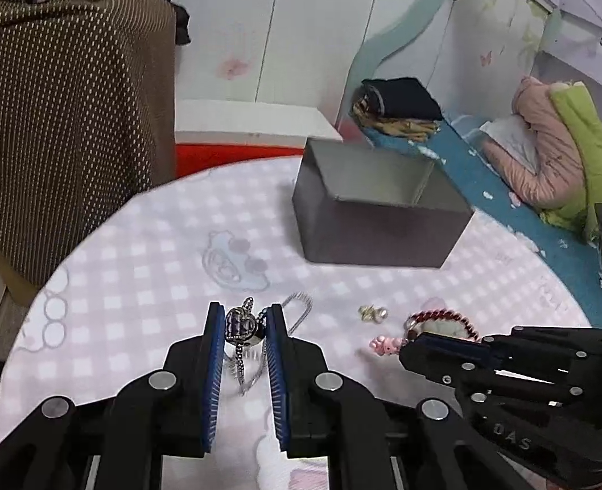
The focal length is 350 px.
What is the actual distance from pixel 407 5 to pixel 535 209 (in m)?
0.979

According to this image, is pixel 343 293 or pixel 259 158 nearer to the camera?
pixel 343 293

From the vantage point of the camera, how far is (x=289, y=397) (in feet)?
0.250

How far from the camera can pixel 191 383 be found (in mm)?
76

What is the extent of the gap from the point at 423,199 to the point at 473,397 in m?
0.259

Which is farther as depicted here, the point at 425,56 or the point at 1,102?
the point at 425,56

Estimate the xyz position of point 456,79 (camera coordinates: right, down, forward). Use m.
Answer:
(0.804, -0.790, 1.475)

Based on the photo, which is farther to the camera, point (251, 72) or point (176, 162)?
point (251, 72)

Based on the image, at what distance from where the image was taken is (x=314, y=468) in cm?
17.1

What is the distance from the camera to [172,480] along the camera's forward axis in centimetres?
14.6

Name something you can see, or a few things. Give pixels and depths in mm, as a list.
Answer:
- brown dotted cloth [45, 98]: 444 mm
- silver heart pendant [245, 327]: 131 mm

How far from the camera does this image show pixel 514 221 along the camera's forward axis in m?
1.061

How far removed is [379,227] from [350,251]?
0.104ft

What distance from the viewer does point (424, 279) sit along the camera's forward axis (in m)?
0.310

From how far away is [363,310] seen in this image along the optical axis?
0.872 feet

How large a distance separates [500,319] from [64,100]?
27.20 inches

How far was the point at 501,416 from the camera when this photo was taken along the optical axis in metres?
0.116

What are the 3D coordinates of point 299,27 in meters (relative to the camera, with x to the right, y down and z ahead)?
(0.021, -0.835, 1.167)
